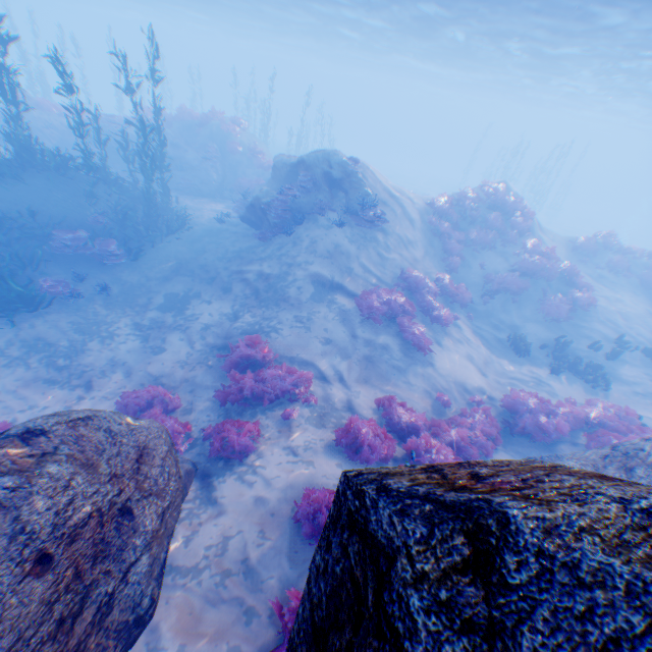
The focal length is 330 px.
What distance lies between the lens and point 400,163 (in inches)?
2456

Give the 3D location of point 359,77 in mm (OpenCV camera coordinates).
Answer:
(7382, -55311, 72688)

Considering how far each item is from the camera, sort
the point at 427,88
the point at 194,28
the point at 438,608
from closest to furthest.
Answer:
1. the point at 438,608
2. the point at 194,28
3. the point at 427,88

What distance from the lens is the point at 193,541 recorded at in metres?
5.41

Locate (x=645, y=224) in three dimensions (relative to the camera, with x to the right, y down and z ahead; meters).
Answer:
(54.25, -17.22, 55.38)

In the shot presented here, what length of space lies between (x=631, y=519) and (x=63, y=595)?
14.1ft

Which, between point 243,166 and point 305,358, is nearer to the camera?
point 305,358

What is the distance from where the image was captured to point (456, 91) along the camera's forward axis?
57.4 meters

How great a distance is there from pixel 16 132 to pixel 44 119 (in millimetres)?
11205

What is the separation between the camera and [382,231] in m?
14.8

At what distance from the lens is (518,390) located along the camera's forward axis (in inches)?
396

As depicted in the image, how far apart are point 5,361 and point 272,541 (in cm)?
1006

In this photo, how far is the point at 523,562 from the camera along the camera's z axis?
4.08 feet

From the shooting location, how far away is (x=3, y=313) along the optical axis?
10547mm

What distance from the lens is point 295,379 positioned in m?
9.07

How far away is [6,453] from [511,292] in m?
18.2

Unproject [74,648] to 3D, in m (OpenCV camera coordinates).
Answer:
(-2.18, 2.80, 2.84)

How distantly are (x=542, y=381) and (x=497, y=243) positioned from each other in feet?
26.6

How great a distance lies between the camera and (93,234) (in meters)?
13.6

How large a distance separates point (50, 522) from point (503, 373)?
14.0m

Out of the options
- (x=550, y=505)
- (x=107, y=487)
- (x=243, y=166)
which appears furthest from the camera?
(x=243, y=166)

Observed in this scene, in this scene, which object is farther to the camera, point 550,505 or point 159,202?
point 159,202

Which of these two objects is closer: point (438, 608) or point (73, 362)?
point (438, 608)
